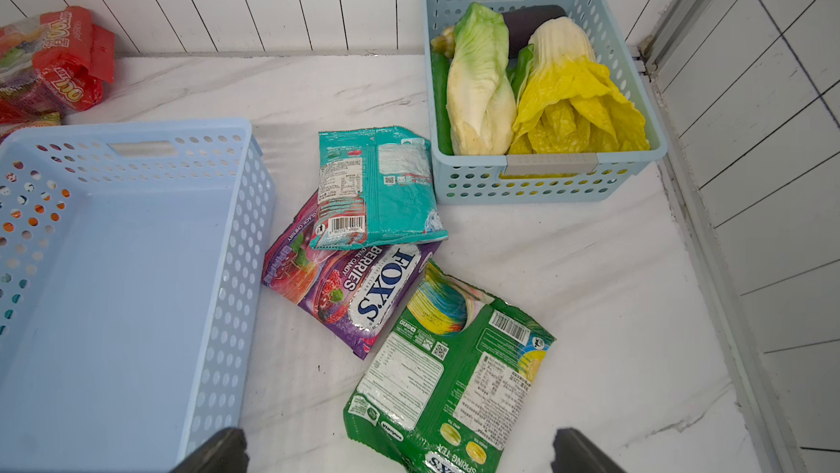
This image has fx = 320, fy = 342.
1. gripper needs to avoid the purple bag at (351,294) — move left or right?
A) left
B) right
B)
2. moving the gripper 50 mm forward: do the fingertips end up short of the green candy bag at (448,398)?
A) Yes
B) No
A)
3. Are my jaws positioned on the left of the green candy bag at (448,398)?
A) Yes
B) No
A)
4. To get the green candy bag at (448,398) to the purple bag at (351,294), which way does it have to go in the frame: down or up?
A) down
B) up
B)
